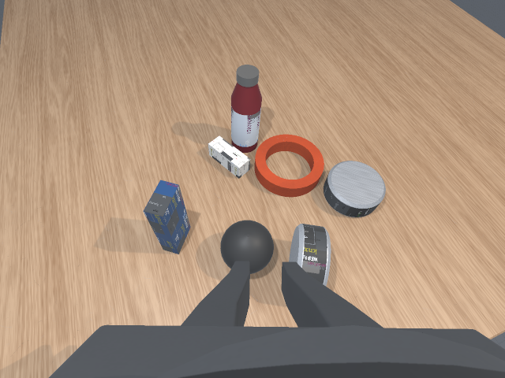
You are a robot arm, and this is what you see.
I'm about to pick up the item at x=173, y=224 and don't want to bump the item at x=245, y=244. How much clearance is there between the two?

0.05 metres.

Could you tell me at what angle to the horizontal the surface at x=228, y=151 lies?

0 degrees.

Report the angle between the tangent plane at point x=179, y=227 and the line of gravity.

0 degrees.

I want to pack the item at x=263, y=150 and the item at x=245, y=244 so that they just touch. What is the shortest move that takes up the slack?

0.08 metres.

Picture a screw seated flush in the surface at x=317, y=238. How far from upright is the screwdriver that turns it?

16 degrees.

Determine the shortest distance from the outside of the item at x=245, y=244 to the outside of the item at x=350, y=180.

0.12 metres.

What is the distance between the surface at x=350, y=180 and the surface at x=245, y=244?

0.19 metres.

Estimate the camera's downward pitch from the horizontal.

57 degrees.

